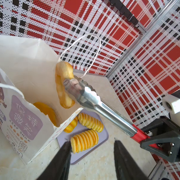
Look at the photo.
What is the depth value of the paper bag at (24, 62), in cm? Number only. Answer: 29.9
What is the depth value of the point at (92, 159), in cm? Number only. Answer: 43.9
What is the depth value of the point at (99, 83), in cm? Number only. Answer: 84.3
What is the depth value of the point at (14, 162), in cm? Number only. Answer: 31.1
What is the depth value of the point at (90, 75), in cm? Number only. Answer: 83.8
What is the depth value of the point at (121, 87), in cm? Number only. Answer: 91.7
